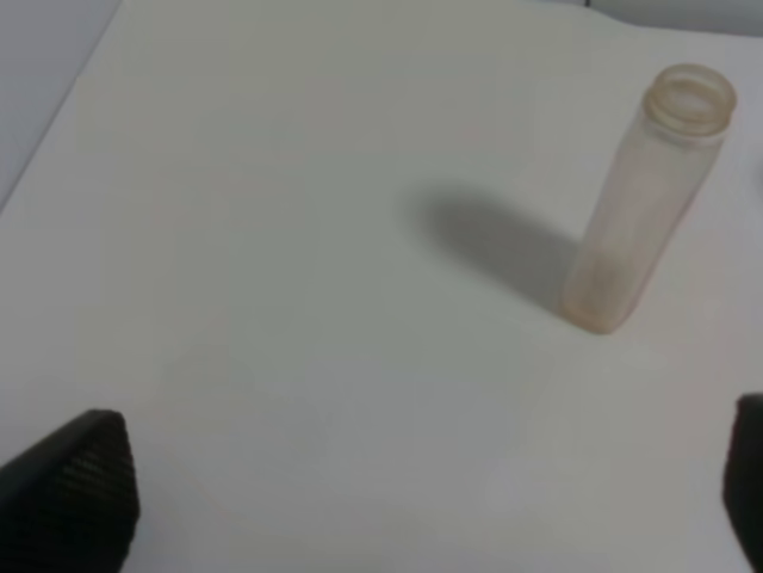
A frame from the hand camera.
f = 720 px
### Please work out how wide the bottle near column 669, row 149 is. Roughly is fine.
I'd estimate 4 centimeters.

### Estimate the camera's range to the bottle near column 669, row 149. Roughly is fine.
30 centimeters.

